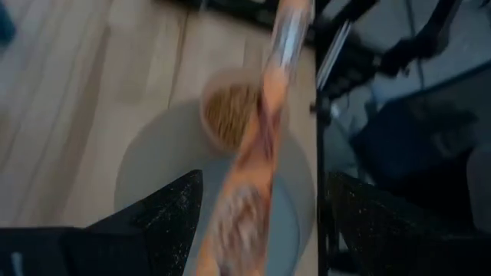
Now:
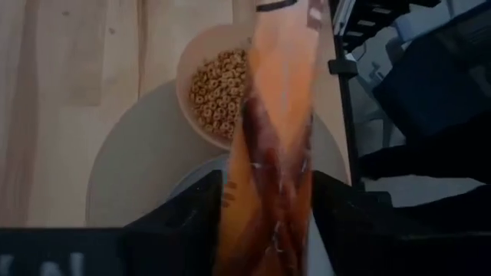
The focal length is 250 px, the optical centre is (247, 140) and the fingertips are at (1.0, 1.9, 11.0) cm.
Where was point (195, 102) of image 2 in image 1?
[210, 115]
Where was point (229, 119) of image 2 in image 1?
[232, 131]
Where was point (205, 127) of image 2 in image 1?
[215, 134]
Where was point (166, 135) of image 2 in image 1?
[184, 136]
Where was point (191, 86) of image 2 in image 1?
[209, 104]
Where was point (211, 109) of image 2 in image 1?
[220, 122]
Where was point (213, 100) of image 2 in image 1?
[222, 116]
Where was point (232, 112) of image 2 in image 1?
[234, 127]
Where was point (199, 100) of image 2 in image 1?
[212, 115]
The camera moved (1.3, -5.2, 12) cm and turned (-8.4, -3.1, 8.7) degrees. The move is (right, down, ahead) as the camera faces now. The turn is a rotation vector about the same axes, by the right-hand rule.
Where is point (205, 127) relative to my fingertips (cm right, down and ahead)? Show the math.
In image 1: (215, 134)
Lens distortion: small
Without the rotation = (215, 134) rotated by (8.4, 3.1, -8.7) degrees = (225, 101)
Shift in y = 101 − 127 = -26 px
Pixels from centre = 101 − 140 = -39 px
Depth = (focal length × move down − pixels from centre × move ahead) ÷ shift = (250 × (-5.2) − (-39) × 12) ÷ (-26) = (-1300 − (-468)) ÷ (-26) = -832 ÷ (-26) = 32.0 cm
Right of the camera = (x − centre x) × depth ÷ focal length = (205 − 247) × 32.0 ÷ 250 = -5.4 cm
Down from the camera = (y − centre y) × depth ÷ focal length = (127 − 140) × 32.0 ÷ 250 = -1.7 cm
Offset = (right, down, depth) − fingertips = (-5.4, -1.7, 32.0) − (1.0, 1.9, 11.0) = (-6.4, -3.6, 21.0) cm
Would closing now pinch that exact spot? no
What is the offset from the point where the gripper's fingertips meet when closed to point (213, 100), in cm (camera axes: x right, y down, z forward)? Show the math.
In image 1: (222, 116)
Lens distortion: small
Without the rotation = (222, 116) rotated by (8.4, 3.1, -8.7) degrees = (229, 82)
Shift in y = 82 − 100 = -18 px
Pixels from centre = 82 − 140 = -58 px
Depth = (focal length × move down − pixels from centre × move ahead) ÷ shift = (250 × (-5.2) − (-58) × 12) ÷ (-18) = (-1300 − (-696)) ÷ (-18) = -604 ÷ (-18) = 33.6 cm
Right of the camera = (x − centre x) × depth ÷ focal length = (213 − 247) × 33.6 ÷ 250 = -4.6 cm
Down from the camera = (y − centre y) × depth ÷ focal length = (100 − 140) × 33.6 ÷ 250 = -5.4 cm
Offset = (right, down, depth) − fingertips = (-4.6, -5.4, 33.6) − (1.0, 1.9, 11.0) = (-5.6, -7.3, 22.6) cm
Would closing now pinch that exact spot? no
